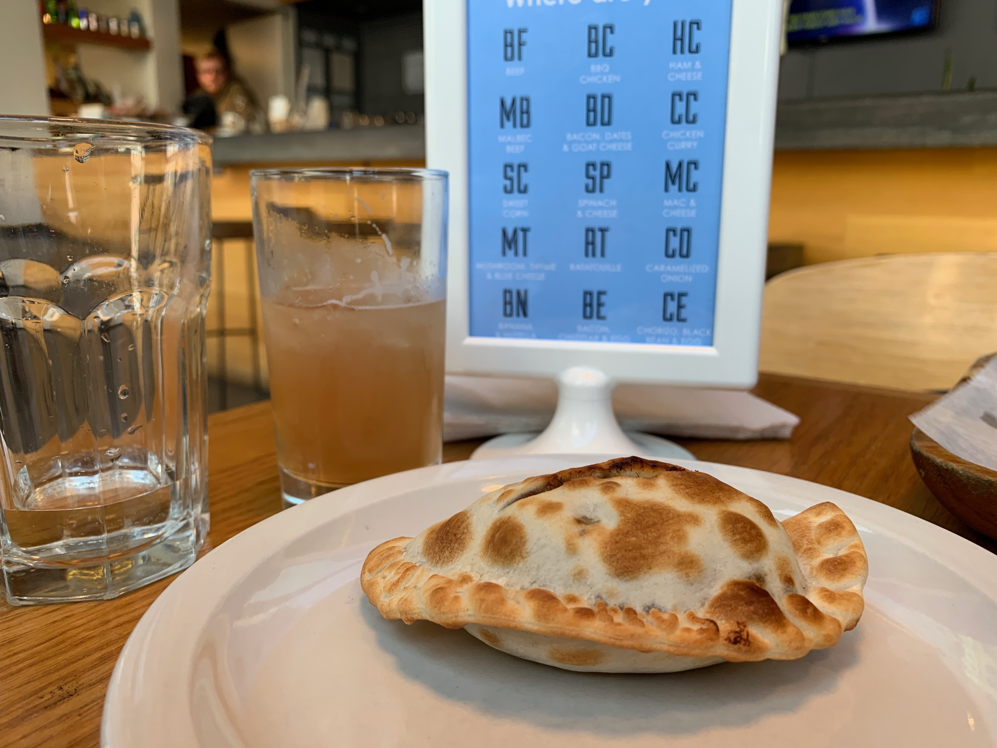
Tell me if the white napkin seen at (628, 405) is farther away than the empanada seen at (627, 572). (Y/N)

Y

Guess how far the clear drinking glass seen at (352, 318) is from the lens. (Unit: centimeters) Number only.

36.8

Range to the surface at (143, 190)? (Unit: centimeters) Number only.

30.0

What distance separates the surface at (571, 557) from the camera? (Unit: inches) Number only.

10.3

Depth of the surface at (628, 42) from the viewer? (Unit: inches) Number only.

15.8

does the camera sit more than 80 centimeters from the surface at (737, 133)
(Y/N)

N

